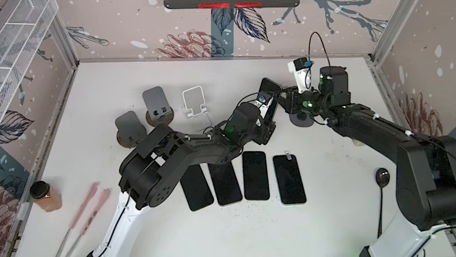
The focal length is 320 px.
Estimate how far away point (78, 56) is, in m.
1.265
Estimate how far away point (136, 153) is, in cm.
58.5
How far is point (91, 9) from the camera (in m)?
1.110
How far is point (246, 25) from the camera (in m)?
1.188
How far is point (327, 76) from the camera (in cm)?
75.6
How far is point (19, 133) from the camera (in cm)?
94.4
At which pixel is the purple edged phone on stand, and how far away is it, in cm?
(226, 189), 89.6 cm
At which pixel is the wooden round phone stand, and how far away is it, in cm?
(159, 111), 101.1 cm
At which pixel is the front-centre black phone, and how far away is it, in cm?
(287, 171), 94.3 cm
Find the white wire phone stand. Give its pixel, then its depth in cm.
(194, 99), 99.7 cm
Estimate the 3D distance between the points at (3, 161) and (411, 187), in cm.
95.4
